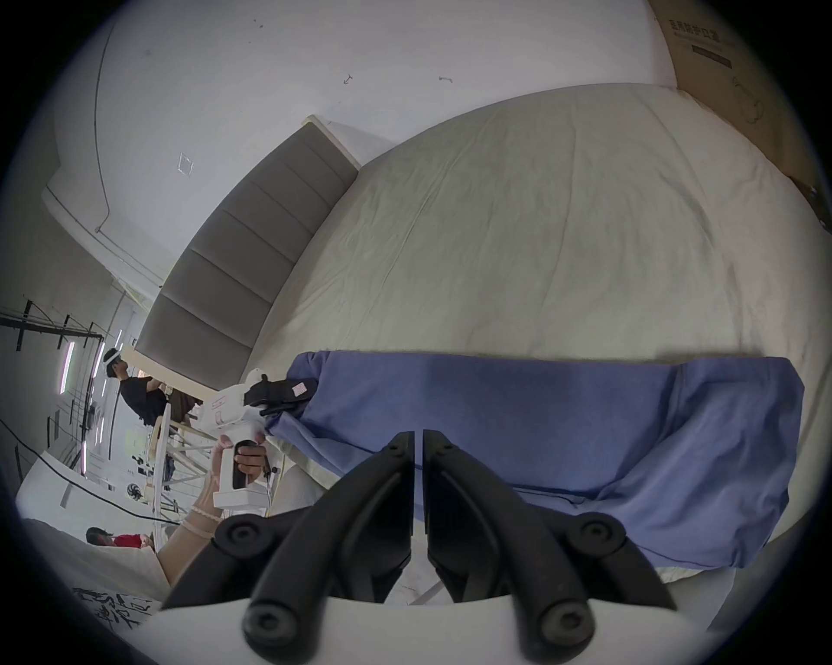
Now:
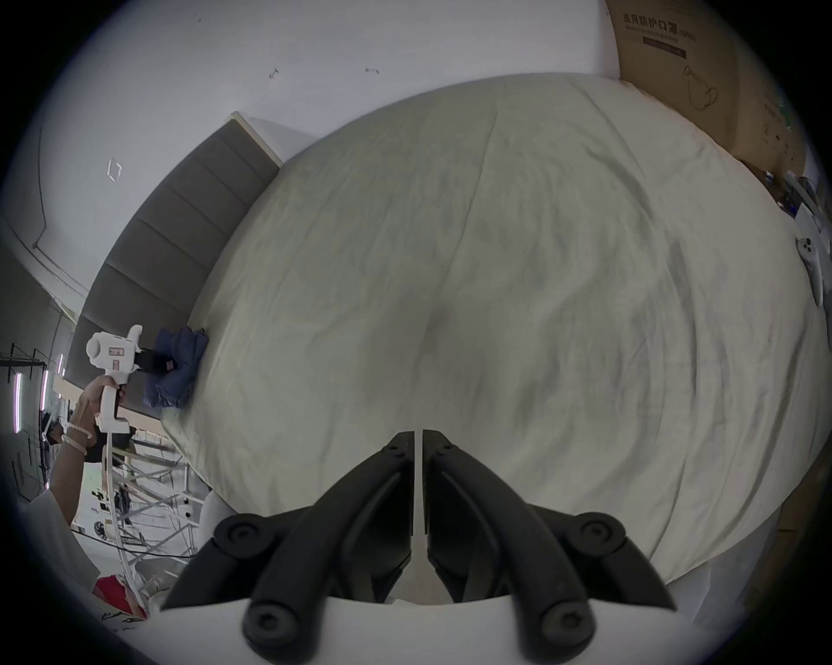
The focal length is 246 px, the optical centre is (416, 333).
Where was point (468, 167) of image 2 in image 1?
[558, 186]
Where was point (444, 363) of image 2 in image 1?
[549, 356]
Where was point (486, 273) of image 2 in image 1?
[583, 285]
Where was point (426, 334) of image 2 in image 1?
[534, 332]
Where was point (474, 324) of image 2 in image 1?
[574, 326]
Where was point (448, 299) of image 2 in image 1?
[552, 304]
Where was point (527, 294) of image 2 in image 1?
[615, 304]
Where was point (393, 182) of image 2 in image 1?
[490, 195]
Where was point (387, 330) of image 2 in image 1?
[499, 326]
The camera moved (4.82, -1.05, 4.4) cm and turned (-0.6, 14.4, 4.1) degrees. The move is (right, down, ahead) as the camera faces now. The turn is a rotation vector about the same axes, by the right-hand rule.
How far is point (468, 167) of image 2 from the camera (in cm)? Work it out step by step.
In image 1: (558, 186)
Lens distortion: too large to triangulate
Depth ≈ 28.1 cm
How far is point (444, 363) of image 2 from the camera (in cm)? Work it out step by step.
In image 1: (549, 356)
Lens distortion: too large to triangulate
Depth ≈ 18.8 cm
